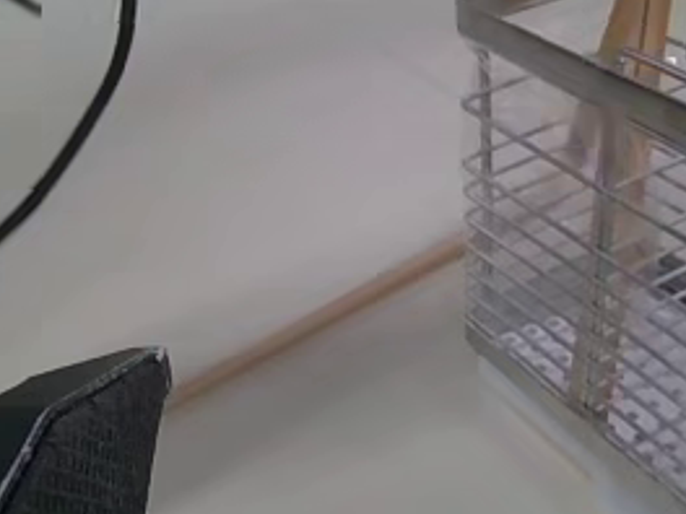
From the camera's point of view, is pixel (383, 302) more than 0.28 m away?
Yes
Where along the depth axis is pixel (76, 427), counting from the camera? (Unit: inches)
About 3.2 in
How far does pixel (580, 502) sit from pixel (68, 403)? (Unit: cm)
About 25.9 cm
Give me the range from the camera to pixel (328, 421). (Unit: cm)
About 35.3 cm
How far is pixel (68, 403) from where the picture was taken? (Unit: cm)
About 8.2 cm
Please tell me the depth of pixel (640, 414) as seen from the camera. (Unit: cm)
About 31.4 cm
